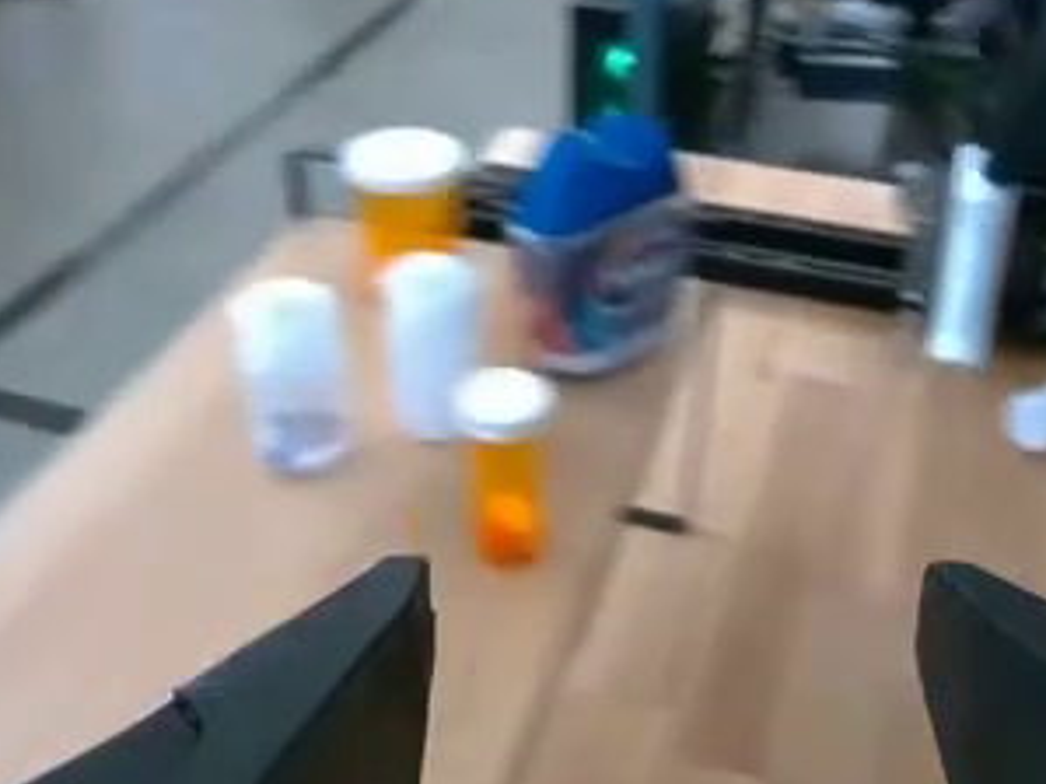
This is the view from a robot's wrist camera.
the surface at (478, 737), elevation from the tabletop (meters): 0.149
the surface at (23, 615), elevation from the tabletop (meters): 0.150
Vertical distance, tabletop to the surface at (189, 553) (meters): 0.150
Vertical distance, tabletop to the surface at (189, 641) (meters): 0.149
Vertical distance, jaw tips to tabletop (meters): 0.328
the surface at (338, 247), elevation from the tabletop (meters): 0.146
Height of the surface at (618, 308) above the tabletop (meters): 0.181
